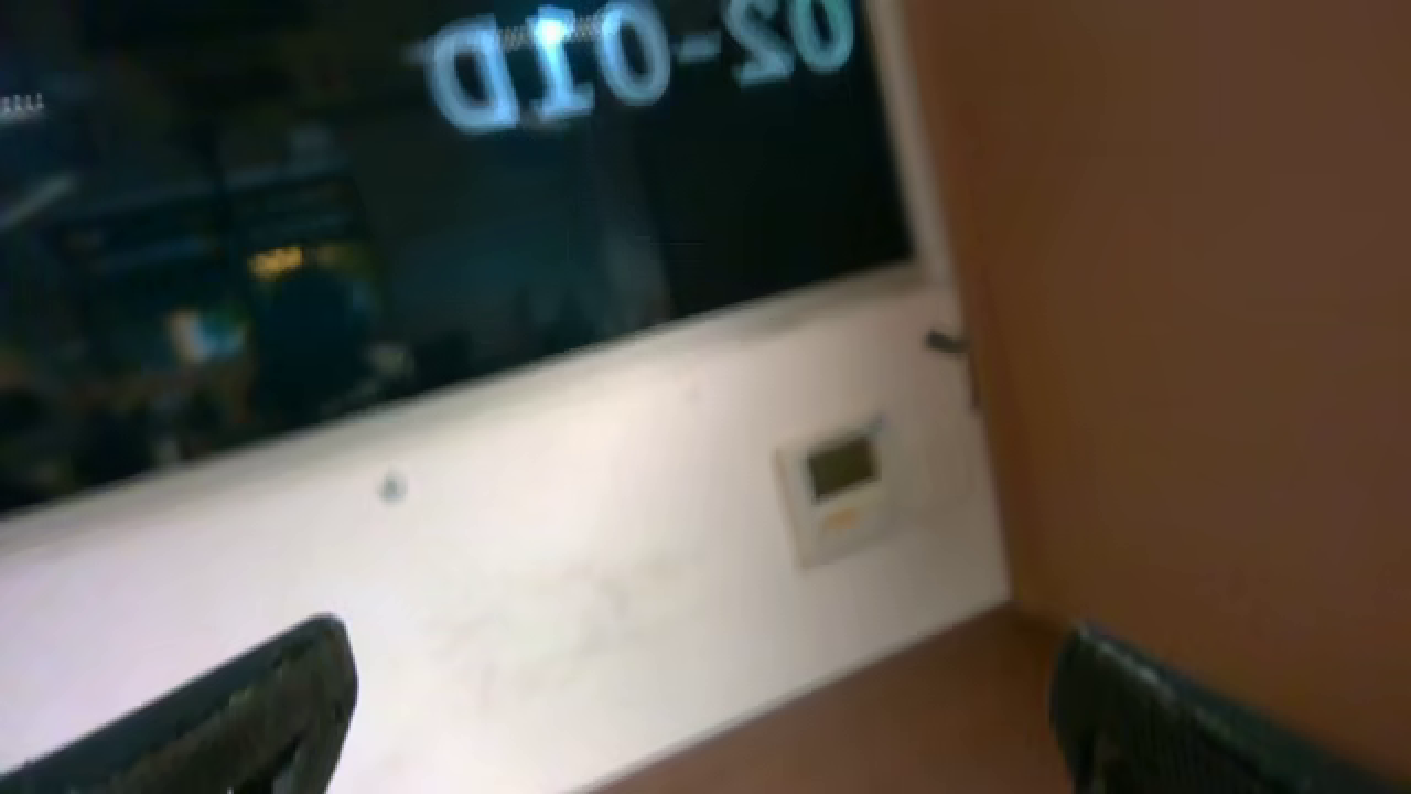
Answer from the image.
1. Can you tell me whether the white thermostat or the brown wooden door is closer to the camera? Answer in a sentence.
In this photo, of the white thermostat and the brown wooden door, the one closer to the camera is the brown wooden door.
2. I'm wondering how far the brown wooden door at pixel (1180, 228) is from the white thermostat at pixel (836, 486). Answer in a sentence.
The straight-line distance between the white thermostat at pixel (836, 486) and the brown wooden door at pixel (1180, 228) is 14.5 in.
